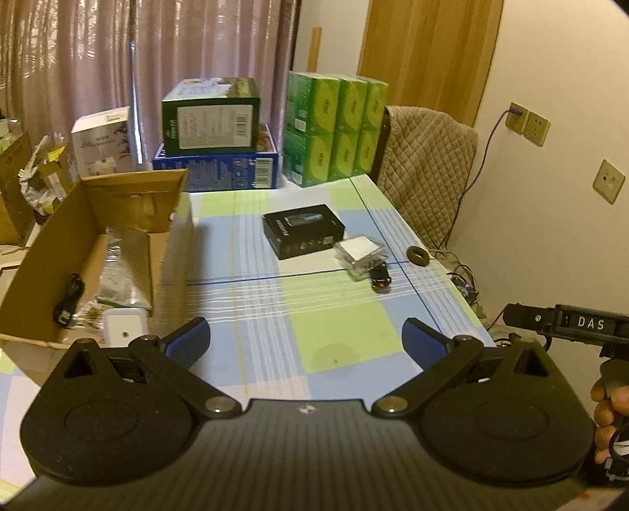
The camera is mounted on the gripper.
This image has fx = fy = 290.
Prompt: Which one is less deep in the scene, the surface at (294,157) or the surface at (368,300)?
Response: The surface at (368,300).

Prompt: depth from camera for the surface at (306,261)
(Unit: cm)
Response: 50.5cm.

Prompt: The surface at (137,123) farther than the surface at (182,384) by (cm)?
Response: 122.8cm.

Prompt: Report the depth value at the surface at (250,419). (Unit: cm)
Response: 5.5cm.

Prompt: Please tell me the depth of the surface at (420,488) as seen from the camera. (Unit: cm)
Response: 3.5cm.

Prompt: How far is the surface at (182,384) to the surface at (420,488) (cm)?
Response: 6.1cm.

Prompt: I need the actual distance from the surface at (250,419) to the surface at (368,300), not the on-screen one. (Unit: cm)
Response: 41.7cm.

